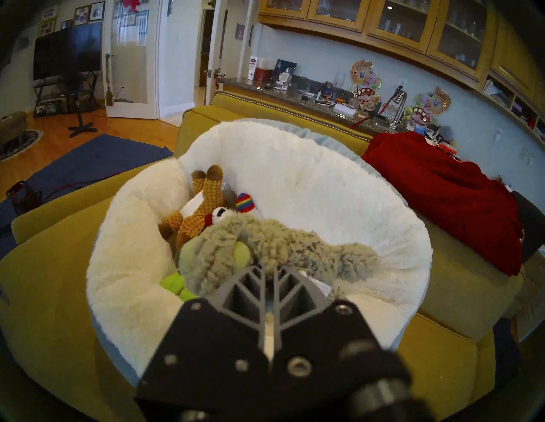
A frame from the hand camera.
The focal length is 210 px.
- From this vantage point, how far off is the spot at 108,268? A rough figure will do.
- 0.22 meters.
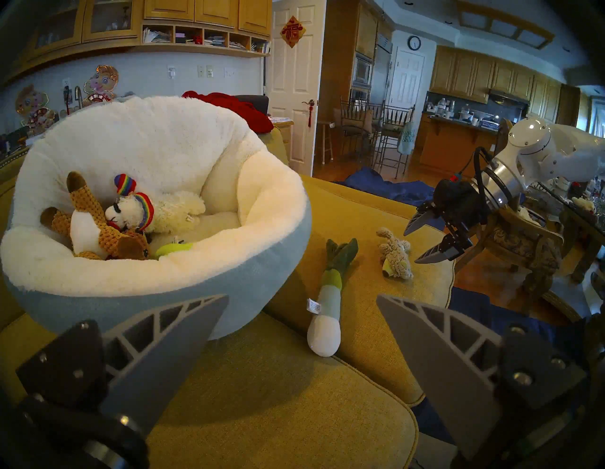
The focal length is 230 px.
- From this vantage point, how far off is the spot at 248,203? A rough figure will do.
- 0.44 meters.
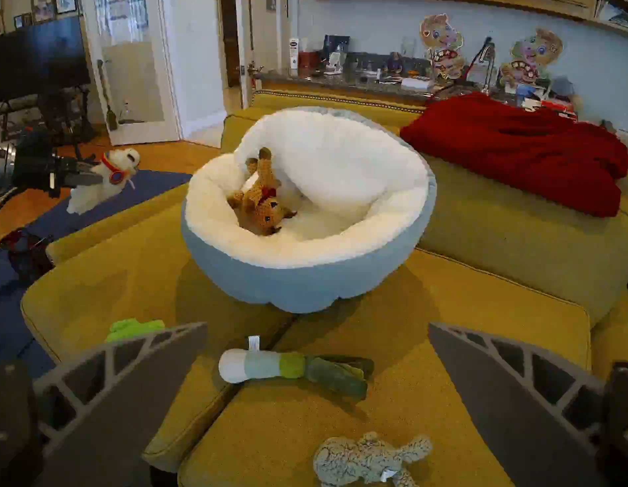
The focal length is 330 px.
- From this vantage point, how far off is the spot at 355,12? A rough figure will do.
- 2.00 meters.
